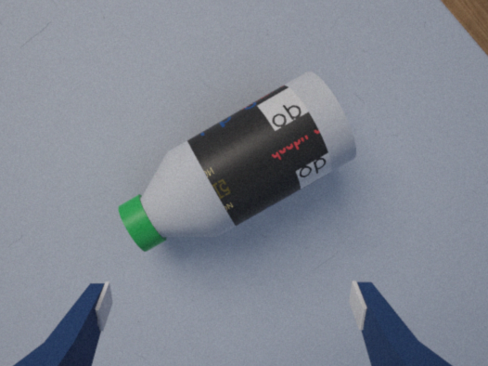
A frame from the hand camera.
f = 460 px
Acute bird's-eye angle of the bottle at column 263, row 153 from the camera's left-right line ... 28 deg
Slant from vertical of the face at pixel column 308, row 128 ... 75 deg
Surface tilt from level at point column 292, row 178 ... 29 deg
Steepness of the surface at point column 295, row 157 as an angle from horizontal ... 5 deg
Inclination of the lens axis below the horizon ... 73 deg
